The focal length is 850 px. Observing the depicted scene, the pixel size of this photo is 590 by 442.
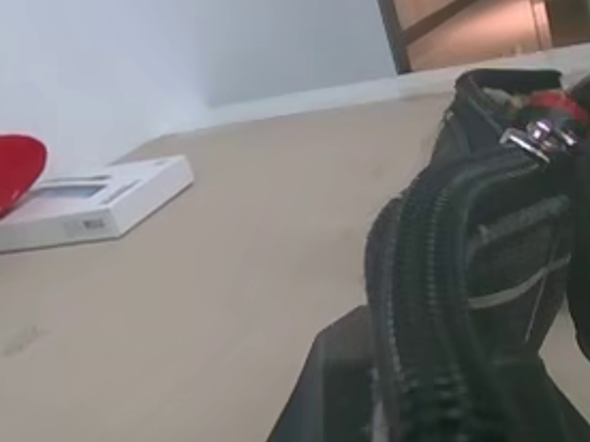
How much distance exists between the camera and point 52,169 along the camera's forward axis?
0.78m

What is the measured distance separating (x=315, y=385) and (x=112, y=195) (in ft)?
1.81

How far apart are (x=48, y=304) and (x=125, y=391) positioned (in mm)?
168

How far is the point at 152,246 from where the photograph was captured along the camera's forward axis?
1.804 feet

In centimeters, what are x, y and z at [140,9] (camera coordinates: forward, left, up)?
(87.5, 15.5, 21.0)

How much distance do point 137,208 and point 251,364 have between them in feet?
0.92

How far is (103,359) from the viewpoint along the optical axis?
401mm

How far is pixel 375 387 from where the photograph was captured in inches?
2.48

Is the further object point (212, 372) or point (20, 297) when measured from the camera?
point (20, 297)

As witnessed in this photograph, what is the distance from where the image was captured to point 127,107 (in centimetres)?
85.1

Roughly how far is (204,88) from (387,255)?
883mm

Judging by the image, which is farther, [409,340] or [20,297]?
[20,297]

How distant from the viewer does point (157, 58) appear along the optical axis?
887mm

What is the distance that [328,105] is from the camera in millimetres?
808

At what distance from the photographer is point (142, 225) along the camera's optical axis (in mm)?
600

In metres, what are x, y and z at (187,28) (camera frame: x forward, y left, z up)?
(0.923, 0.114, 0.202)

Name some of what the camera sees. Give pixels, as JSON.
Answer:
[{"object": "cap", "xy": [552, 107]}]
